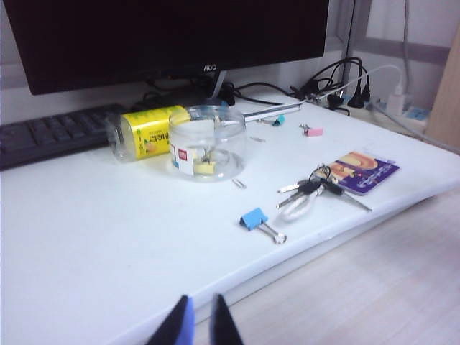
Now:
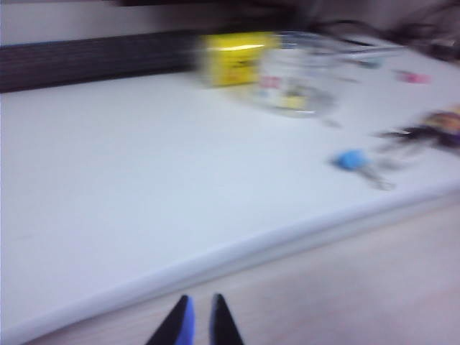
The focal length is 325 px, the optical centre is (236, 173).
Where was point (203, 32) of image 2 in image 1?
[119, 109]
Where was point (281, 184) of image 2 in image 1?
[189, 252]
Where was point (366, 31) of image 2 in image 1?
[273, 91]
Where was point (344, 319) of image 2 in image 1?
out of view
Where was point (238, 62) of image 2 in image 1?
[151, 137]
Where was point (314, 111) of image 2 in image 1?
[223, 175]
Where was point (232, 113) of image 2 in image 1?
[148, 185]
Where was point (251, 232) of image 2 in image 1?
[157, 307]
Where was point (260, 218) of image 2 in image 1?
[167, 290]
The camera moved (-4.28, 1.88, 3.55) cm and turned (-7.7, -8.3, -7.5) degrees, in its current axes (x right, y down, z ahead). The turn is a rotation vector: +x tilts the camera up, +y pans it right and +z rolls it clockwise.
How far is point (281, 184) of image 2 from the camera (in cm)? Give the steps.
In image 1: (189, 252)
Lens distortion: small
Corrected for the turn = (189, 252) rotated by (7.7, 8.3, 7.5) degrees = (230, 203)
Shift in x = 230 - 281 = -51 px
Pixels from centre = 230 - 236 = -6 px
Depth = (focal length * move right - pixels from centre * move ahead) / shift = (325 * (-4.28) - (-6) * 3.55) / (-51) = (-1391 - (-21.3)) / (-51) = -1369.7 / (-51) = 26.9 cm
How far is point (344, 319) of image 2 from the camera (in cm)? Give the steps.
In image 1: out of view, so can't triangulate
Depth by eye: about 24.1 cm
